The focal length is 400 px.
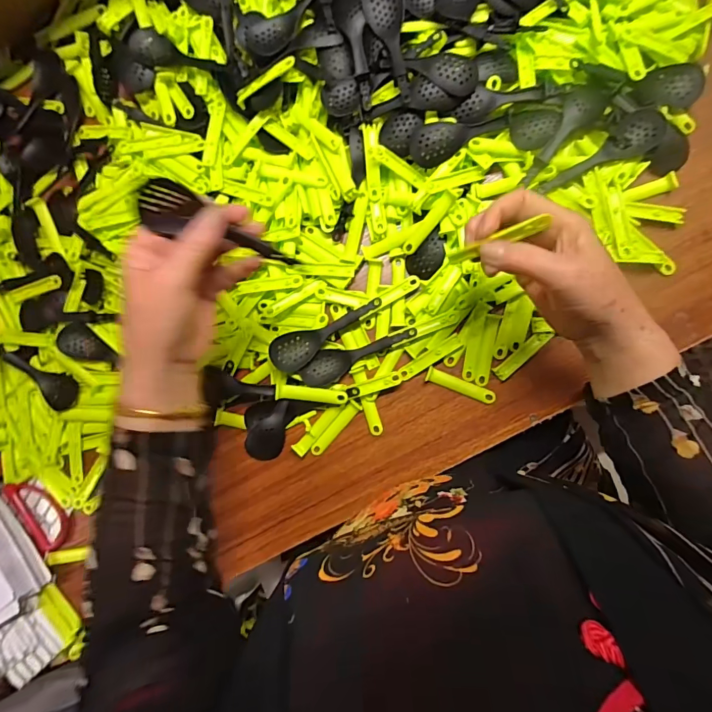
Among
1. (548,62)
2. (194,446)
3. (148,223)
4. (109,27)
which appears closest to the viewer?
(148,223)

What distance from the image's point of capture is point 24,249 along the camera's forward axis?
0.482m

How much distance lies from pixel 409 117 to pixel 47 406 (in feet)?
1.731

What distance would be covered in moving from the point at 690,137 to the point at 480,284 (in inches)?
10.08

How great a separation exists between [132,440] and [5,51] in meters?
0.557

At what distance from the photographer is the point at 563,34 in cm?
40.5

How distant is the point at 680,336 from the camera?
40.4 cm

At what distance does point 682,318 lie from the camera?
40.3 centimetres

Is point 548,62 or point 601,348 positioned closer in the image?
point 601,348

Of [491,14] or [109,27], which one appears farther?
[109,27]

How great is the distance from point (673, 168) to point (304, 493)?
0.513m

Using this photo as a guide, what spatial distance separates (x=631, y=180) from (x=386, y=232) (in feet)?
0.826

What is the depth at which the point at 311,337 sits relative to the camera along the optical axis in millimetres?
436

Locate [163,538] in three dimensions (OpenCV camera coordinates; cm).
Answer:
(-15.0, 14.2, 31.3)

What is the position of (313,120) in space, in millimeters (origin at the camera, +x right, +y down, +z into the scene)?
(-46, -251, 429)

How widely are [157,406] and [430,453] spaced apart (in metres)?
0.274

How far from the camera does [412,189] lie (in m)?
0.434

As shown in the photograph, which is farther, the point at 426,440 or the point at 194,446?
the point at 426,440

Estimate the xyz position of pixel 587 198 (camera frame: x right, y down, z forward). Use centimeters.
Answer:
(23.3, -15.9, 40.6)

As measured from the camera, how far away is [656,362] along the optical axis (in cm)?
29.5

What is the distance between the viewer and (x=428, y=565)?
10.09 inches

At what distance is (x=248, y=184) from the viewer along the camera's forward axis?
44.0 cm

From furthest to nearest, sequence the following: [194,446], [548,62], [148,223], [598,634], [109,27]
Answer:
[109,27] → [548,62] → [194,446] → [148,223] → [598,634]
